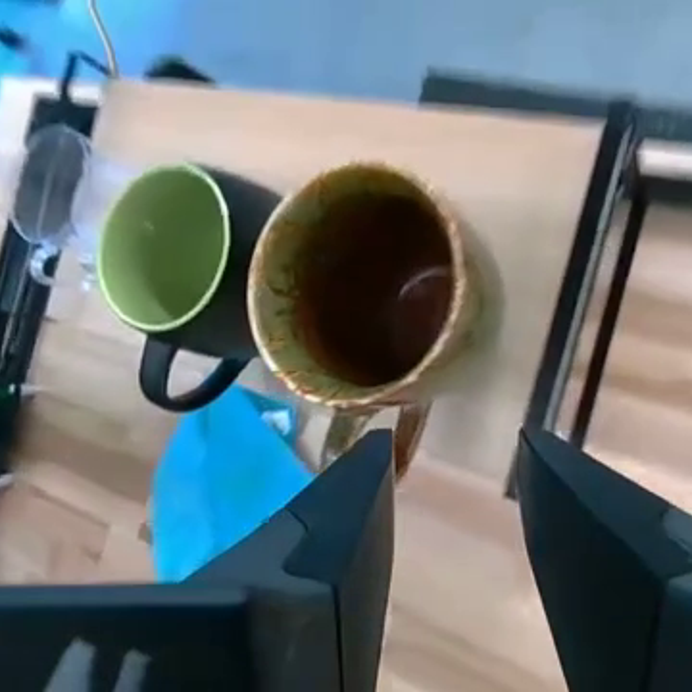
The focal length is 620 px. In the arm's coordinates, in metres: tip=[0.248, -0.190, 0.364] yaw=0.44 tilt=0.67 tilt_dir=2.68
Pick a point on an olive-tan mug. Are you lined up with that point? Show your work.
Olive-tan mug: at (358, 287)
Where the gripper would land, going straight down: (651, 442)
Error right in the picture ≈ -0.131 m
Error up in the picture ≈ 0.084 m
Picture right, in the arm's axes = (cos(yaw), sin(yaw)) = (cos(0.44), sin(0.44)) = (0.905, 0.426)
Picture up, in the arm's axes = (-sin(yaw), cos(yaw)) = (-0.426, 0.905)
Move = error right × picture right + error up × picture up = -0.131 × (0.905, 0.426) + 0.084 × (-0.426, 0.905) = (-0.154, 0.020) m
Target = tip + move = (0.248, -0.190) + (-0.154, 0.020) = (0.094, -0.170) m
Length of the move = √((-0.154)² + 0.020²) = 0.155 m
Lined up (within 0.02 m)? 0.155 ≥ 0.02, so no
